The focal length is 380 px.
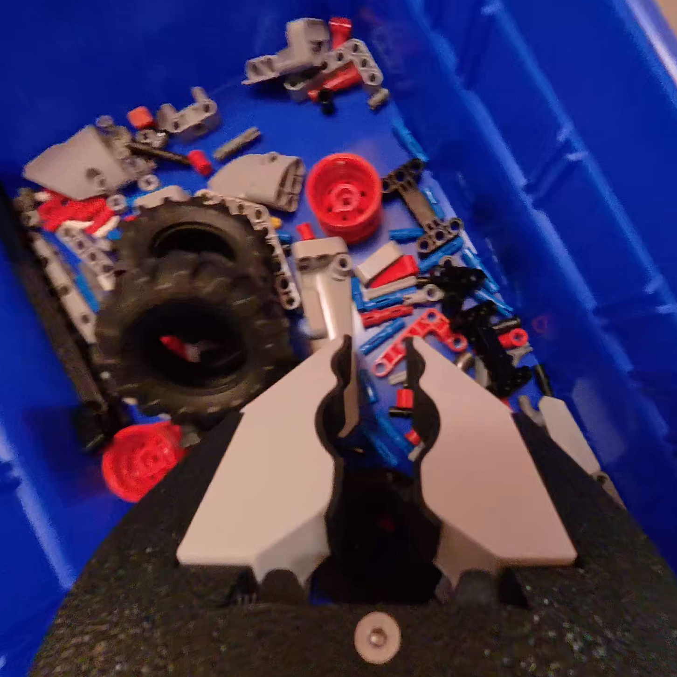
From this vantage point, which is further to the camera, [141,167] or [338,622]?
[141,167]

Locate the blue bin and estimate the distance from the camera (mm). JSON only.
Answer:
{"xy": [611, 203], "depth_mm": 96}

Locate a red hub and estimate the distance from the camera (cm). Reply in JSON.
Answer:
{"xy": [344, 196], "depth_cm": 17.5}

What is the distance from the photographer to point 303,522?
0.066 meters

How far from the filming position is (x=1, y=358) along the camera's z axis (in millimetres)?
154

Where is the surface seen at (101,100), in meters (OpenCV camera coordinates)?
(-0.098, -0.099, 0.187)

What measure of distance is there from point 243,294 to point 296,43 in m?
0.123

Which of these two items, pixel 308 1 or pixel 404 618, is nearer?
pixel 404 618

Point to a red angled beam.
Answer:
(402, 342)

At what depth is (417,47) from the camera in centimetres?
14.9

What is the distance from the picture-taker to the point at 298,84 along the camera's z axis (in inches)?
7.57

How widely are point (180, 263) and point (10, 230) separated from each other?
0.121m

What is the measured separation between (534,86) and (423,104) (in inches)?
2.56

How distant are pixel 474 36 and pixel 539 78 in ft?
0.094

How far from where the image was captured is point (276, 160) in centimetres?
18.1

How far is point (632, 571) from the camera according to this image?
0.052 m

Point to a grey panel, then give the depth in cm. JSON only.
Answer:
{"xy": [325, 286], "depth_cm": 17.7}

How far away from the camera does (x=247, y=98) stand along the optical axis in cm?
20.0

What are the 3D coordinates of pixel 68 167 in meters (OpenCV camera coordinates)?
(-0.116, -0.073, 0.191)

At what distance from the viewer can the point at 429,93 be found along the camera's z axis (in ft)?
0.506
